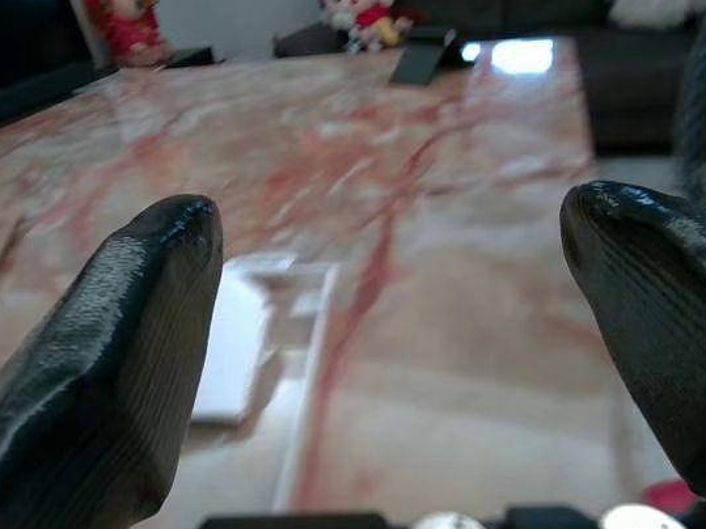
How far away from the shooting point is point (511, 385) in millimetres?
250

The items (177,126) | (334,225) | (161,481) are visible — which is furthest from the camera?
(177,126)

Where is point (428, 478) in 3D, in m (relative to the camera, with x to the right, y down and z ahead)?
(0.030, 0.085, 0.215)

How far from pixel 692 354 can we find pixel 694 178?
0.773ft

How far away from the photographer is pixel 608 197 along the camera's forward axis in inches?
3.34

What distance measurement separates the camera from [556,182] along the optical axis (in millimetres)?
411

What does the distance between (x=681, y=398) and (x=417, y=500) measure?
0.157 metres

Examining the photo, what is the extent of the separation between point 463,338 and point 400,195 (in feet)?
0.573

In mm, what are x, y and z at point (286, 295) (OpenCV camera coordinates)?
(-41, 19, 324)

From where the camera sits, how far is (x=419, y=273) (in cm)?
33.4

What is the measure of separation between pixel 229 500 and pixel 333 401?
0.209 feet

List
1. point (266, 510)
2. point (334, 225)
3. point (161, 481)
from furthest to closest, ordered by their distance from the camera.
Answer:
point (334, 225) > point (266, 510) > point (161, 481)

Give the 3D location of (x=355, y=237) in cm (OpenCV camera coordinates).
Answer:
(0.1, -1.9, 38.1)

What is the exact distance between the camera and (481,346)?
0.274 metres

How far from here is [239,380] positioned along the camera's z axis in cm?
25.8

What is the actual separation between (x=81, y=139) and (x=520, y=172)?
22.77 inches

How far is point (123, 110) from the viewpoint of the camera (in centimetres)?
81.0

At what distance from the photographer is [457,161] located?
46.9 cm

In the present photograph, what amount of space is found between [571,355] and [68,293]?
24.6 centimetres

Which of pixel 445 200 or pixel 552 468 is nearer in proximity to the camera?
pixel 552 468

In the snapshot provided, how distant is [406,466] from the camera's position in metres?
0.221

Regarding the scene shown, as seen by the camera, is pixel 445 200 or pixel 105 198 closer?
pixel 445 200

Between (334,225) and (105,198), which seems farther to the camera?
(105,198)
